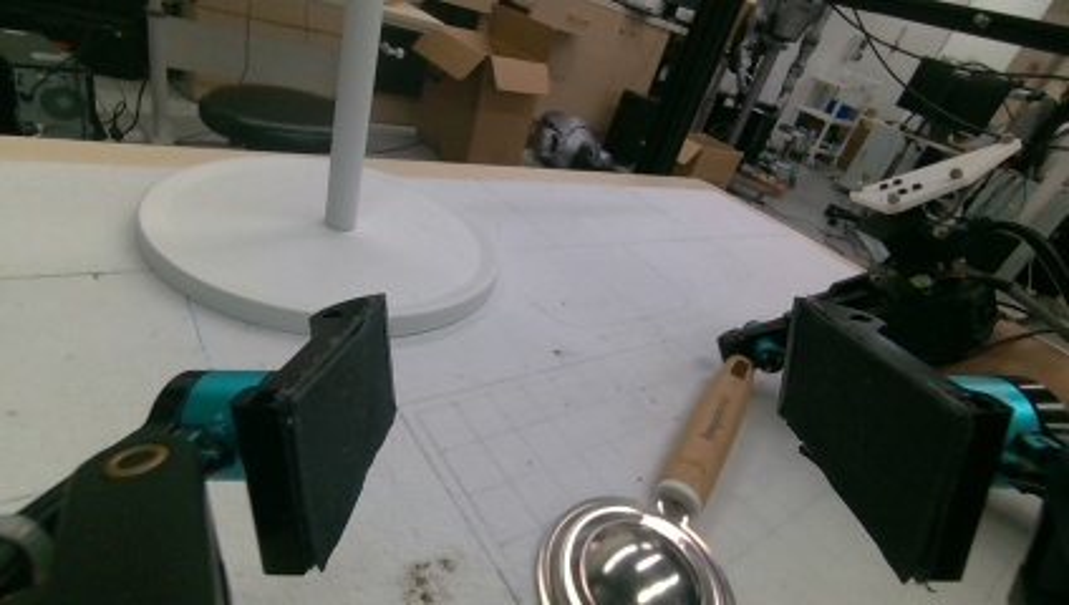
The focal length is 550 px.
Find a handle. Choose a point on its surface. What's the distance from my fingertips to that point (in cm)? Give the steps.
Where the fingertips would meet: pixel (581, 338), depth ≈ 11.4 cm
Handle: pixel (689, 472), depth ≈ 23.5 cm
Forward = object depth − fingertip depth = 23.5 − 11.4 = 12.1 cm
Right of the fingertips ≈ 5.7 cm
Down from the fingertips ≈ 6.6 cm
Straight-line distance = √(forward² + right² + down²) = √(12.1² + 5.7² + 6.6²) = 14.9 cm
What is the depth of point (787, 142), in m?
4.46
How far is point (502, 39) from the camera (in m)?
2.60
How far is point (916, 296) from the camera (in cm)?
28.9
